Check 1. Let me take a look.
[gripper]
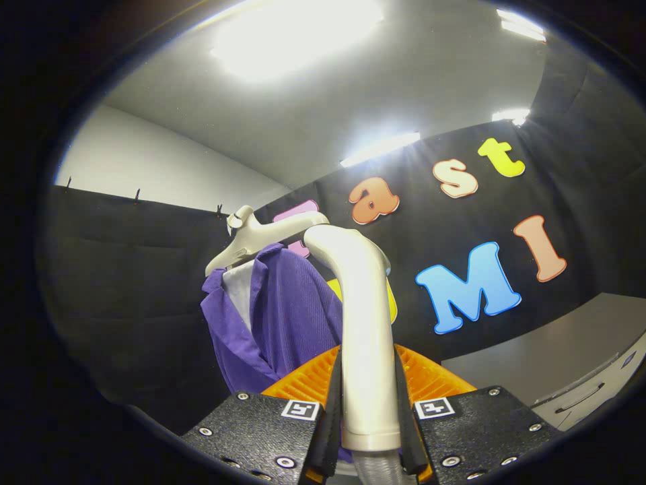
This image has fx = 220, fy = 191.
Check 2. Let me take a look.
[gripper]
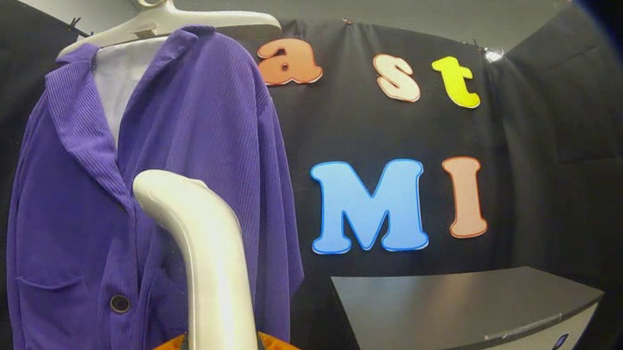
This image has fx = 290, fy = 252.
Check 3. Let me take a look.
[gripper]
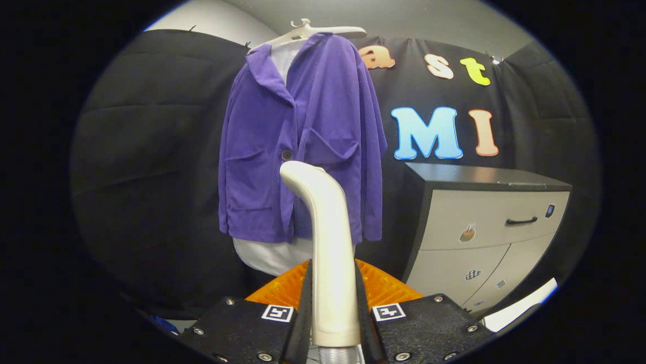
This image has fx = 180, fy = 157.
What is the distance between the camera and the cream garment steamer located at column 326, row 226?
Around 0.129 meters
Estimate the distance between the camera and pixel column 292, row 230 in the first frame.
Around 0.414 meters
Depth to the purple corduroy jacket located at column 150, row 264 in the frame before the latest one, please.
Around 0.235 meters
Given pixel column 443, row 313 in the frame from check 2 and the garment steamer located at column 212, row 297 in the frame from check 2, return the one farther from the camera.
Pixel column 443, row 313 in the frame from check 2
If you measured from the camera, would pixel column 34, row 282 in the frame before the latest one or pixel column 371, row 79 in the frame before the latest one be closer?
Pixel column 34, row 282 in the frame before the latest one
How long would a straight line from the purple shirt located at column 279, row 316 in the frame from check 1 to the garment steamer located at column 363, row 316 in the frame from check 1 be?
Around 0.252 meters
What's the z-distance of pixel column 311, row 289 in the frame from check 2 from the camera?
Around 0.784 meters
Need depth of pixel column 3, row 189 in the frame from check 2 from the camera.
Around 0.497 meters
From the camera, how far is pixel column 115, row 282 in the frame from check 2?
Around 0.227 meters
